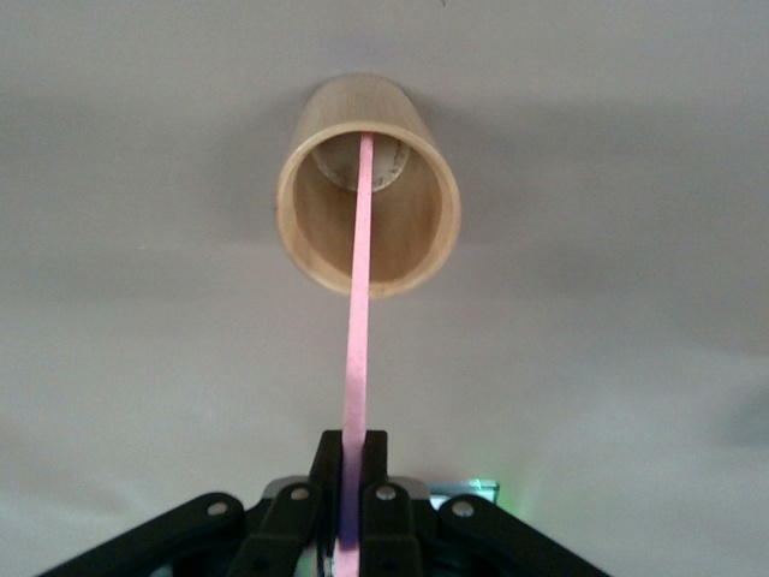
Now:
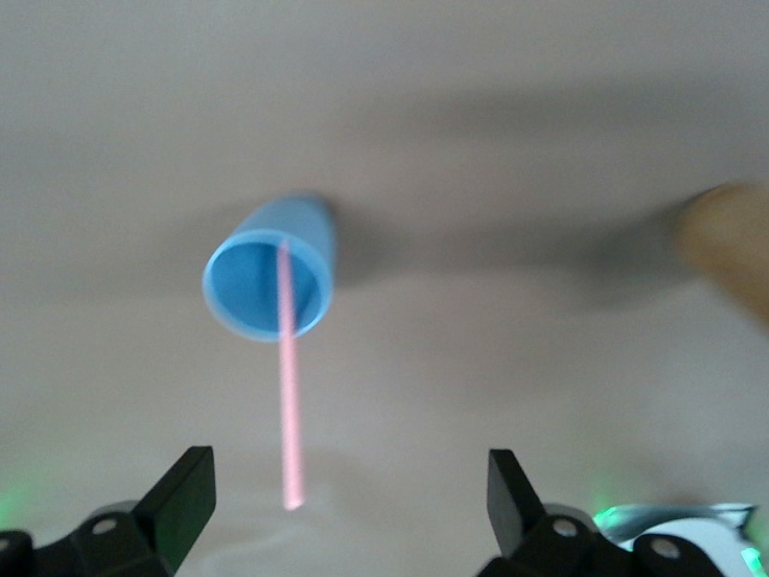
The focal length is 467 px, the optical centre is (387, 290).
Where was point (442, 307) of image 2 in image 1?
[30, 229]
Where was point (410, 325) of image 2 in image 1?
out of view
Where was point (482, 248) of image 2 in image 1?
[50, 149]
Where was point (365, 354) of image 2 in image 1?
out of view
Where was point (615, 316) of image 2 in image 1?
[261, 255]
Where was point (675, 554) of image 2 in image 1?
on the gripper
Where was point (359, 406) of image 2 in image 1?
out of view
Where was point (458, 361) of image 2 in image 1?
[82, 303]
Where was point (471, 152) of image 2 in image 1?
out of view
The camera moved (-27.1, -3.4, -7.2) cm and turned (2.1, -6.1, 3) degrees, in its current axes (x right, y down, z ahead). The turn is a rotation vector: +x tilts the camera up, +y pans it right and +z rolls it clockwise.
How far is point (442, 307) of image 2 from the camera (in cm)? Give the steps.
In image 1: (30, 229)
Lens distortion: small
Corrected for the turn = (30, 229) rotated by (-2.1, 6.1, -3) degrees = (102, 266)
Shift in x = 102 − 442 = -340 px
Pixels from centre = 102 − 387 = -285 px
Depth = (focal length × move right − pixels from centre × move ahead) / shift = (467 × (-27.1) − (-285) × (-7.2)) / (-340) = (-12655.7 − 2052) / (-340) = -14707.7 / (-340) = 43.3 cm
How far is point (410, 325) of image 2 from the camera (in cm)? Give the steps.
In image 1: out of view, so can't triangulate
Depth by eye ≈ 43.9 cm
